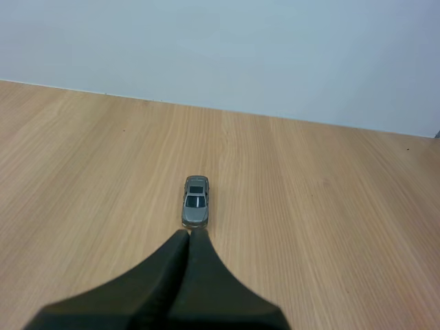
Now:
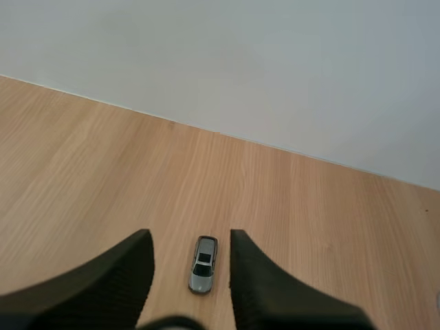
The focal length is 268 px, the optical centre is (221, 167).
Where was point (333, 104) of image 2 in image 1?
[298, 54]
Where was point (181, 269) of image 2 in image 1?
[171, 209]
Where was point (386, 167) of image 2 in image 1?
[360, 117]
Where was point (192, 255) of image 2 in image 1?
[182, 194]
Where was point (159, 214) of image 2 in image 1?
[141, 167]
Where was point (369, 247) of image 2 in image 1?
[364, 179]
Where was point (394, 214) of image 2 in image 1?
[379, 153]
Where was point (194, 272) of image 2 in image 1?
[187, 205]
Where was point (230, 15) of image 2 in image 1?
out of view
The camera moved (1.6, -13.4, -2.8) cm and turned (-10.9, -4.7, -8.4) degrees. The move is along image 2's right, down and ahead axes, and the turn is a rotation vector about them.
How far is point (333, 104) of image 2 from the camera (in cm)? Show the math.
Match in image 1: (298, 54)
Lens distortion: small
Corrected for the turn = (298, 54) rotated by (10.9, 4.7, 8.4) degrees = (354, 0)
Disparity in y = 0 − 104 = -104 px
Pixels from centre = 0 − 167 = -167 px
Depth = (focal length × move down − pixels from centre × move ahead) ÷ disparity = (268 × (-13.4) − (-167) × (-2.8)) ÷ (-104) = (-3591.2 − 467.6) ÷ (-104) = -4058.8 ÷ (-104) = 39.0 cm
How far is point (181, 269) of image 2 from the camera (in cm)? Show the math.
Match in image 1: (171, 209)
Lens distortion: small
Corrected for the turn = (171, 209) rotated by (10.9, 4.7, 8.4) degrees = (192, 152)
Disparity in y = 152 − 269 = -117 px
Pixels from centre = 152 − 167 = -15 px
Depth = (focal length × move down − pixels from centre × move ahead) ÷ disparity = (268 × (-13.4) − (-15) × (-2.8)) ÷ (-117) = (-3591.2 − 42) ÷ (-117) = -3633.2 ÷ (-117) = 31.1 cm
